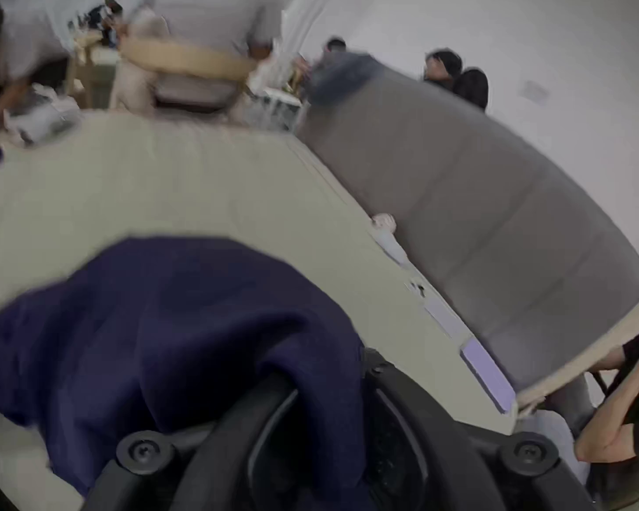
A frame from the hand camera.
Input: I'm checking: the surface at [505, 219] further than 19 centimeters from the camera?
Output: yes
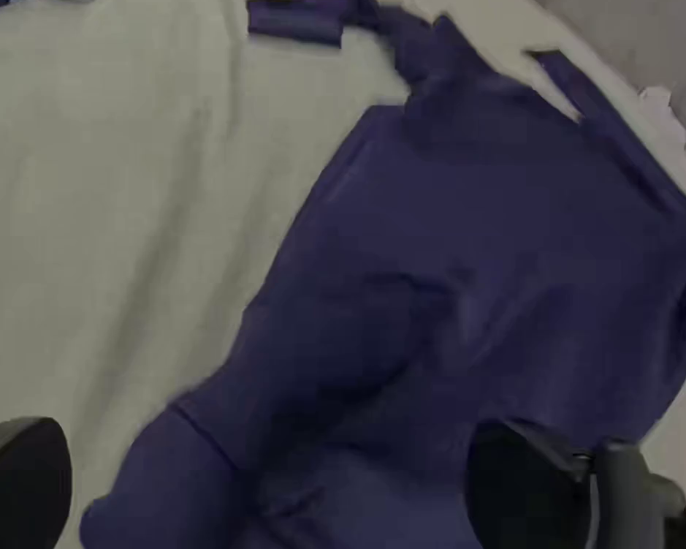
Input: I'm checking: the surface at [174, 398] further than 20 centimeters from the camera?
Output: no
